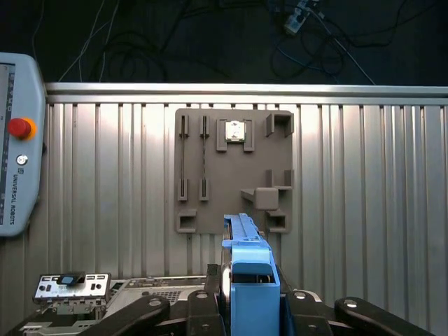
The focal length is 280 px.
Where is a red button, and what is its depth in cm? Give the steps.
Position in the image: (19, 127)
Opposite edges: (15, 136), (24, 119)
Size in the image = √((24 - 15)² + (136 - 119)²) = 19 px
Real size ≈ 2.9 cm
Distance = focal length × real size / size in the image = 280 × 2.9 / 19 = 42.7 cm
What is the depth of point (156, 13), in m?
1.294
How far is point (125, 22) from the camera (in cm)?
128.8
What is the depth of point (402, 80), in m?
1.324
